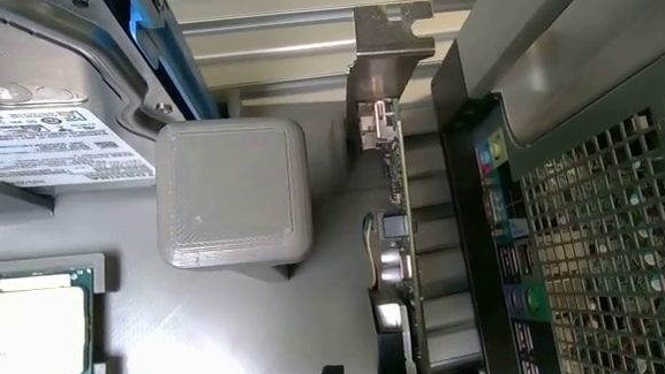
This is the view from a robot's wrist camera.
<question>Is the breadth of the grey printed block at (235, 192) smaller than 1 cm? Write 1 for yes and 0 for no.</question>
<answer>0</answer>
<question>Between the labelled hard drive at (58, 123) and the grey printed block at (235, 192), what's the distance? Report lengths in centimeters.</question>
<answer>8.6</answer>
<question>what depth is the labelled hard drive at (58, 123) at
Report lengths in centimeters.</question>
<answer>13.4</answer>
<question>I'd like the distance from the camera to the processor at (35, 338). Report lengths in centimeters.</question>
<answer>18.9</answer>
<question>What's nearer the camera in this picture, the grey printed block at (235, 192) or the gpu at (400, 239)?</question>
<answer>grey printed block</answer>
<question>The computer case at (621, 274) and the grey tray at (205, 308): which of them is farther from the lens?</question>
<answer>grey tray</answer>
